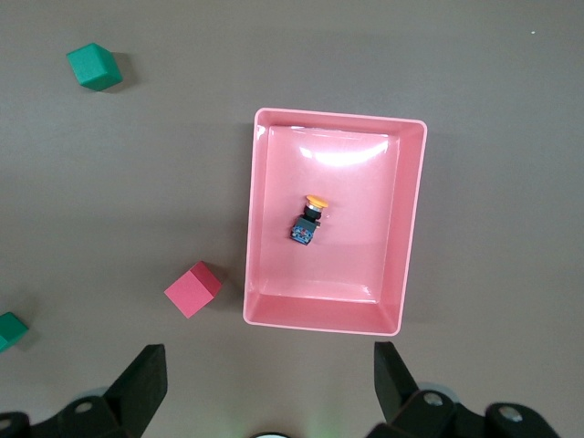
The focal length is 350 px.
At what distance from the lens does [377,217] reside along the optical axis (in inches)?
23.81

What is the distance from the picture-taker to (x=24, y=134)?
0.60 meters

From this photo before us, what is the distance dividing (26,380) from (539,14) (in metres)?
1.11

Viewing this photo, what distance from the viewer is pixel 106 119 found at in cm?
59.6

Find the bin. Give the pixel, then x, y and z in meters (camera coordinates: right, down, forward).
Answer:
(339, 116), at (0.062, -0.142, 0.481)

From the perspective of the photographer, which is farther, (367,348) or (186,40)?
(367,348)

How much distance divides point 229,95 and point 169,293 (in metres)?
0.34

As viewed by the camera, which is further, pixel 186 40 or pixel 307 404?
pixel 307 404

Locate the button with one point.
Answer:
(308, 224)

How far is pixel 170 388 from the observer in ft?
2.22

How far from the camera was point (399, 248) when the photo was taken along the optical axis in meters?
0.55

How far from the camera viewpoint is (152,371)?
13.5 centimetres

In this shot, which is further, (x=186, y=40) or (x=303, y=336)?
(x=303, y=336)

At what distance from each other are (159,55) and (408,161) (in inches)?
17.20

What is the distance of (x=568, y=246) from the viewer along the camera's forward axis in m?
0.60

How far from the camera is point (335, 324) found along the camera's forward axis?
0.56 m

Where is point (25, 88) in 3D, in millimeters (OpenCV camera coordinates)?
(-454, -224, 590)

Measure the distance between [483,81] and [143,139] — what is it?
0.57 meters

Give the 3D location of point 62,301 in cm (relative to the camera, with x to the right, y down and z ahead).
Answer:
(-43.4, 15.2, 65.5)
